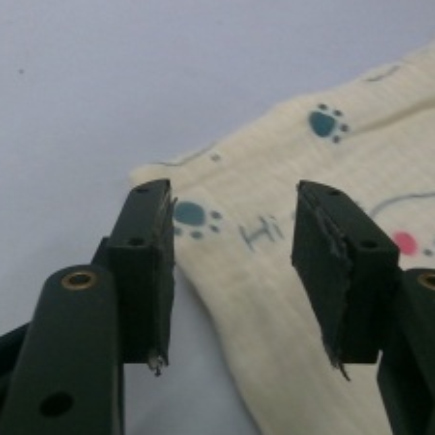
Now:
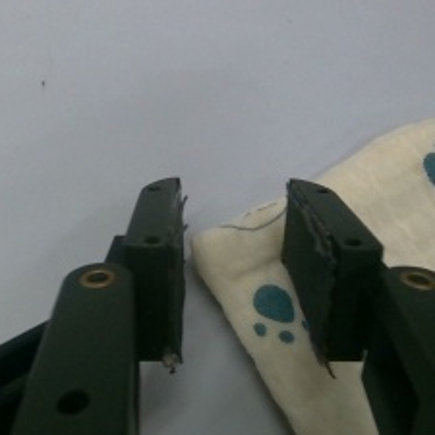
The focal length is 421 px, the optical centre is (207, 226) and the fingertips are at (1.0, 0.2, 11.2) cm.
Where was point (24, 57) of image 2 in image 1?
[6, 52]
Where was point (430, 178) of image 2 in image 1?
[313, 129]
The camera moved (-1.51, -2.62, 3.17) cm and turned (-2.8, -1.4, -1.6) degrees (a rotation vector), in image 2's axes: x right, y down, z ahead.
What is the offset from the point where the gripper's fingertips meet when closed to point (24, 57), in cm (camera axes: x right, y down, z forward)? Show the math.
Match in image 1: (6, 52)
Lens distortion: small
Without the rotation = (6, 52) rotated by (2.8, 1.4, 1.6) degrees = (19, 24)
Disparity in y = 24 - 57 = -33 px
Pixels from centre = 24 - 226 = -202 px
Depth = (focal length · move down - pixels from centre · move ahead) / disparity = (421 · (-2.62) - (-202) · 3.17) / (-33) = (-1103.02 - (-640.34)) / (-33) = -462.68 / (-33) = 14.0 cm
Right of the camera = (x - centre x) · depth / focal length = (24 - 207) · 14.0 / 421 = -6.1 cm
Down from the camera = (y - centre y) · depth / focal length = (57 - 226) · 14.0 / 421 = -5.6 cm
From the fingertips = (right, down, depth) - fingertips = (-6.1, -5.6, 14.0) - (1.0, 0.2, 11.2) = (-7.1, -5.8, 2.8) cm
Between the fingers? no
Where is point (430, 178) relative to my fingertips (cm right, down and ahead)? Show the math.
Match in image 1: (313, 129)
Lens distortion: small
Without the rotation = (313, 129) rotated by (2.8, 1.4, 1.6) degrees = (328, 110)
Disparity in x = 328 - 430 = -102 px
Pixels from centre = 328 - 207 = 121 px
Depth = (focal length · move right - pixels from centre · move ahead) / disparity = (421 · (-1.51) - 121 · 3.17) / (-102) = (-635.71 - 383.57) / (-102) = -1019.28 / (-102) = 10.0 cm
Right of the camera = (x - centre x) · depth / focal length = (430 - 207) · 10.0 / 421 = 5.3 cm
Down from the camera = (y - centre y) · depth / focal length = (178 - 226) · 10.0 / 421 = -1.1 cm
From the fingertips = (right, down, depth) - fingertips = (5.3, -1.1, 10.0) - (1.0, 0.2, 11.2) = (4.3, -1.3, -1.2) cm
Between the fingers? maybe
